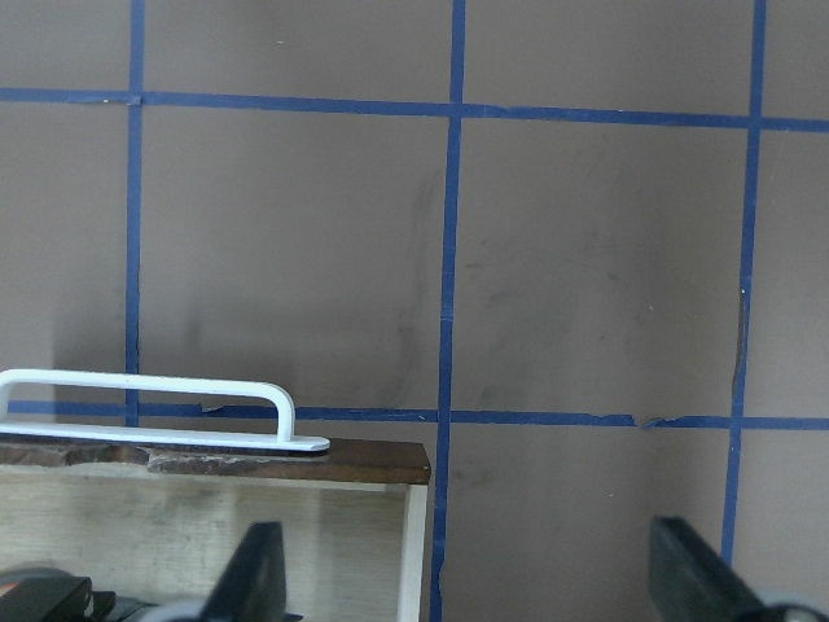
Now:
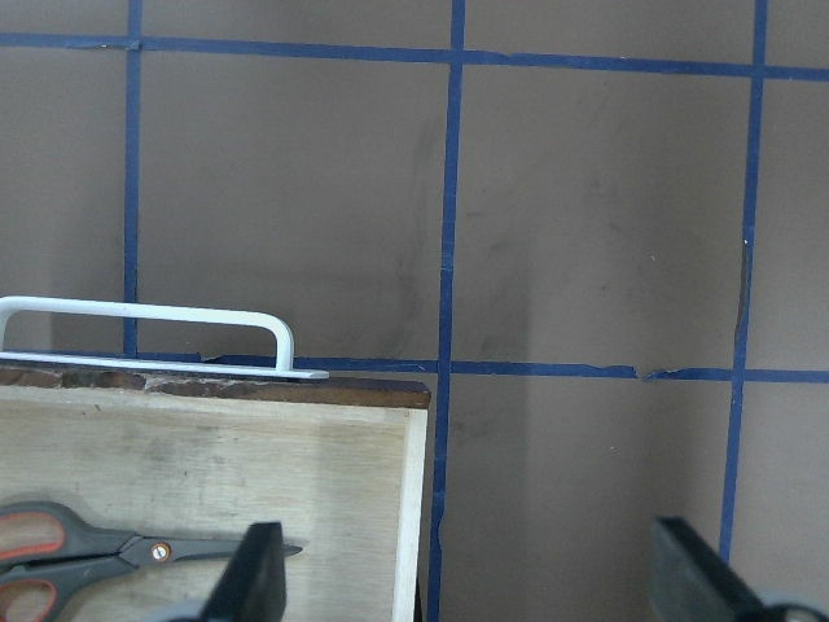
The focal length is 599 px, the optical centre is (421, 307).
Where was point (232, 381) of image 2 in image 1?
[234, 458]
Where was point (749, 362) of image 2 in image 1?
[747, 410]
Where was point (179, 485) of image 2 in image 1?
[181, 549]
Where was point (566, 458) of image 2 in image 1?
[565, 506]
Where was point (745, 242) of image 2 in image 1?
[742, 292]
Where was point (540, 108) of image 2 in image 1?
[539, 160]
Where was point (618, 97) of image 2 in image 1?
[616, 149]
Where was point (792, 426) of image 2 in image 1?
[789, 473]
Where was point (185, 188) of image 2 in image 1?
[187, 241]
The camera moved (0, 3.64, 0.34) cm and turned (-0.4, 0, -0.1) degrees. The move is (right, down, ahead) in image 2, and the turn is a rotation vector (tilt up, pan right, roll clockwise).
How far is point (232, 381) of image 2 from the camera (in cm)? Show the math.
Same point in image 1: (234, 458)
Lens distortion: small
Corrected for the turn = (234, 458) rotated by (0.4, 0, 0.1) degrees = (234, 453)
Disparity in y = 453 − 381 = 72 px
Pixels from centre = 453 − 307 = 146 px
Depth = (focal length × move down − pixels from centre × move ahead) / disparity = (599 × 3.64 − 146 × 0.34) / 72 = (2180.36 − 49.64) / 72 = 2130.72 / 72 = 29.6 cm
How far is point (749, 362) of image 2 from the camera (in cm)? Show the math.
Same point in image 1: (747, 410)
Lens distortion: small
Corrected for the turn = (747, 410) rotated by (0.4, 0, 0.1) degrees = (746, 406)
Disparity in y = 406 − 362 = 44 px
Pixels from centre = 406 − 307 = 99 px
Depth = (focal length × move down − pixels from centre × move ahead) / disparity = (599 × 3.64 − 99 × 0.34) / 44 = (2180.36 − 33.66) / 44 = 2146.7 / 44 = 48.8 cm
